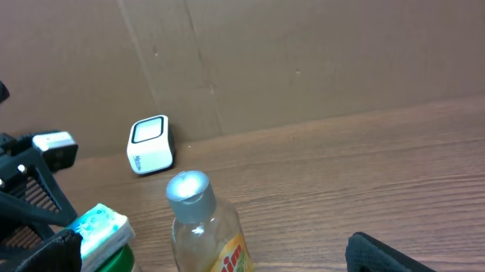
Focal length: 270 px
Measured only along the gripper's pointing direction, how far away from the fingertips is the bottle at pixel (210, 249) (cm)?
Approximately 6.7 cm.
Need to align with the bottle at pixel (210, 249): what's my horizontal and vertical correction (cm)?
Slide 0.7 cm left and 7.1 cm down.
